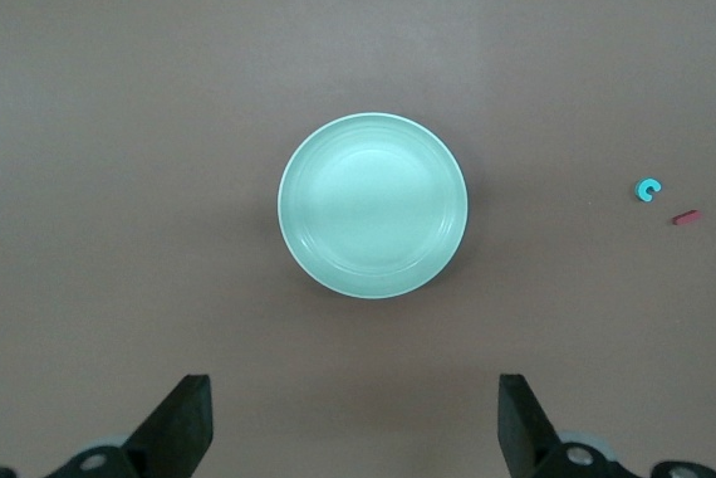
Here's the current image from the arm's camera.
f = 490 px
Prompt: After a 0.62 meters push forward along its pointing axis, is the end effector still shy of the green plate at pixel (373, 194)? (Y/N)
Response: N

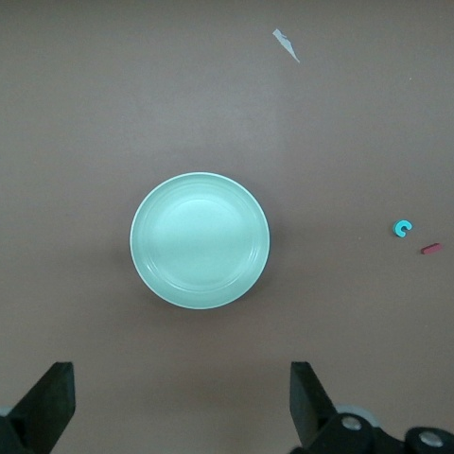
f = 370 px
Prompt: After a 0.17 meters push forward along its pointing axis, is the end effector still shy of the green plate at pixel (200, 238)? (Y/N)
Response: Y

